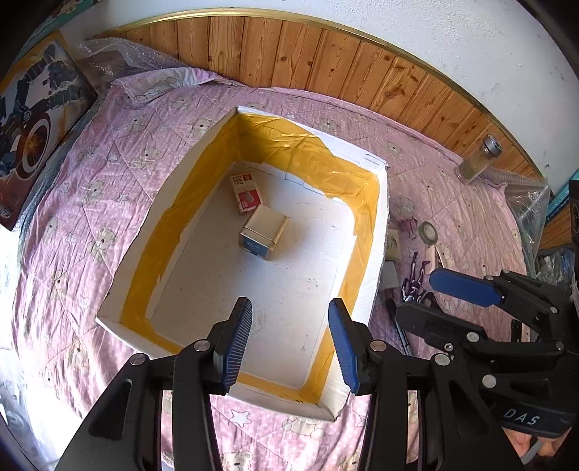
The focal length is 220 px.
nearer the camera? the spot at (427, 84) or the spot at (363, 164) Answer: the spot at (363, 164)
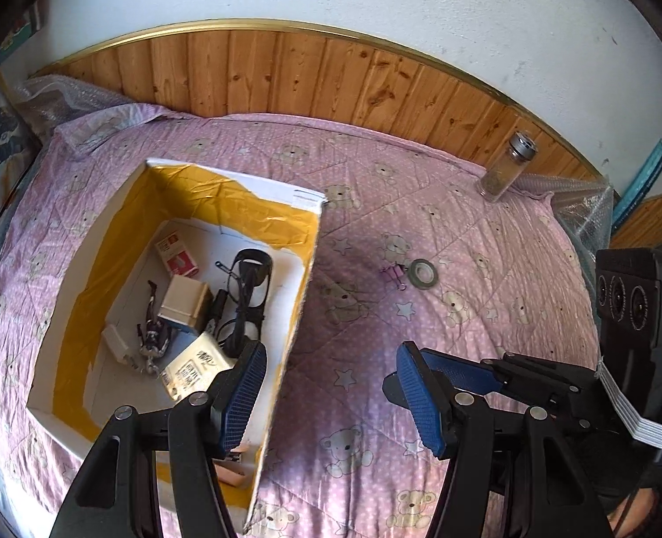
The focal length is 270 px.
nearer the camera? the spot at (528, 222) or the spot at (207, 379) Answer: the spot at (207, 379)
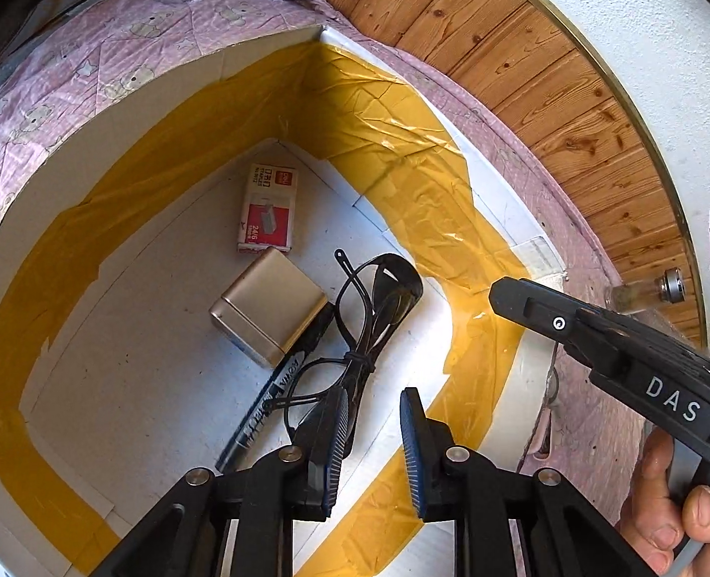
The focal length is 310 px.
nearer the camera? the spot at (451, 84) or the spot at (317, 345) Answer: the spot at (317, 345)
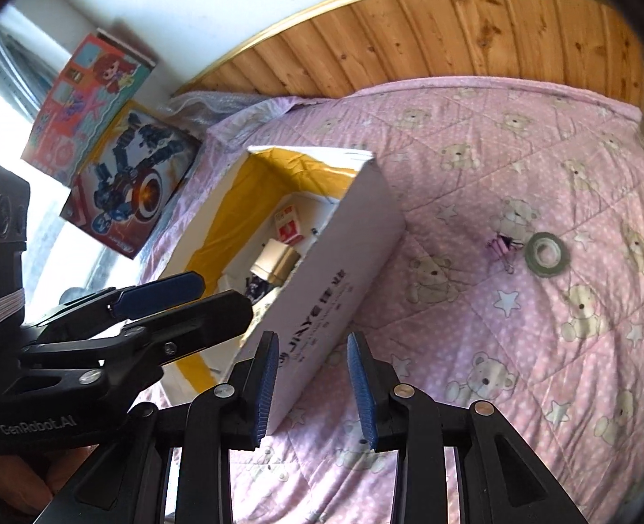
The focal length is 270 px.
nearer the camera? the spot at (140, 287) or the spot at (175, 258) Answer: the spot at (140, 287)
